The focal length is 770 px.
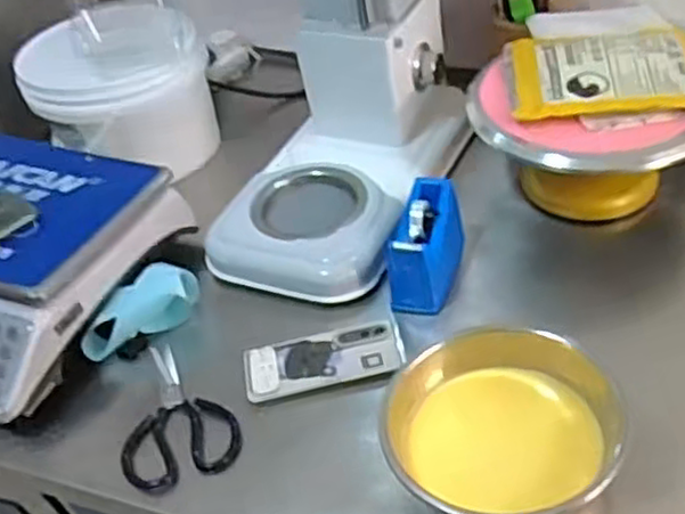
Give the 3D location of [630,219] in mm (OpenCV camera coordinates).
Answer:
(350, -42, 913)

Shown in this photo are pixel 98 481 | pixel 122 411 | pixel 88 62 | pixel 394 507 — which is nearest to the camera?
pixel 394 507

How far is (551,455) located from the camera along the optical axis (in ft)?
2.18

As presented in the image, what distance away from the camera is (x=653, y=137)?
32.79 inches

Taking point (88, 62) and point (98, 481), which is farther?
point (88, 62)

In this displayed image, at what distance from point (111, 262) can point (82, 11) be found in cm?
37.4

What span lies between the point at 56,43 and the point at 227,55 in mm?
330

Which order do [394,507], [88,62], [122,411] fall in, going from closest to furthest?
[394,507], [122,411], [88,62]

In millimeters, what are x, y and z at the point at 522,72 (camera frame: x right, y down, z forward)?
(216, -209, 929)

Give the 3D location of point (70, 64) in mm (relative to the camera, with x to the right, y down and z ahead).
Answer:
(-326, -224, 1053)

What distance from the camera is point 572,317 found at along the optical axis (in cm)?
93.9

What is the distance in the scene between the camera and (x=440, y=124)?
40.43 inches

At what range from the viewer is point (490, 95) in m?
0.93

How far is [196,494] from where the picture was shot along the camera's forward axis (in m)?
0.73

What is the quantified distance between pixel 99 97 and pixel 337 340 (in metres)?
0.45

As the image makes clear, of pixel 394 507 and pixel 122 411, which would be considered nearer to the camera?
pixel 394 507

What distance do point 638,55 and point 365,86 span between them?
321mm

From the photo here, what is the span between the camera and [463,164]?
100.6cm

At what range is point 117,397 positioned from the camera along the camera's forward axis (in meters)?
0.86

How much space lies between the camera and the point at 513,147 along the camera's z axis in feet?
2.92

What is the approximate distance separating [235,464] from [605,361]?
1.407ft

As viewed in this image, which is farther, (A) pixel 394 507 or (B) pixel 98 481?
(B) pixel 98 481

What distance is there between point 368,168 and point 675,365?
17.64 inches
